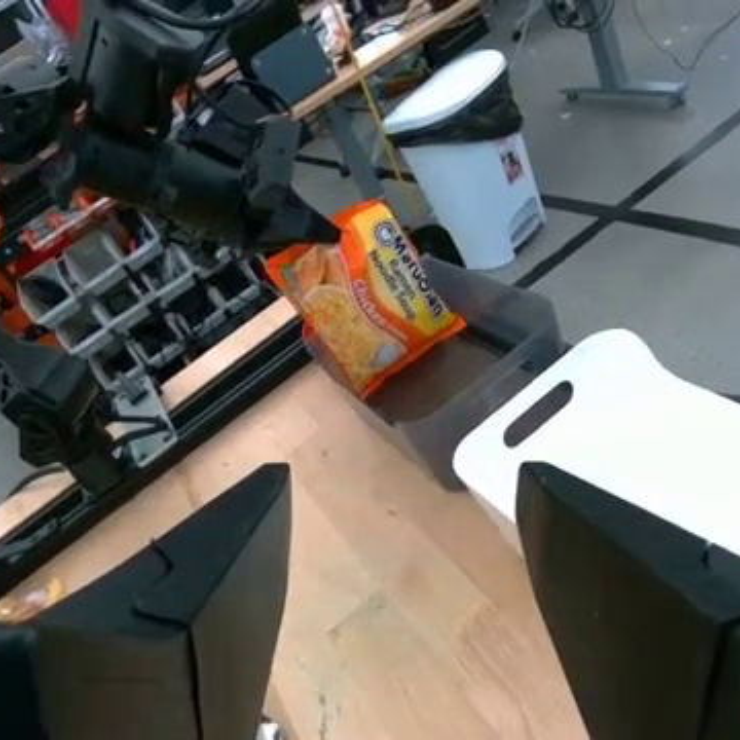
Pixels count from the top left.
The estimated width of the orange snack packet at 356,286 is 11.3 cm.
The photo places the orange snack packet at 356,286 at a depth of 55.2 cm.
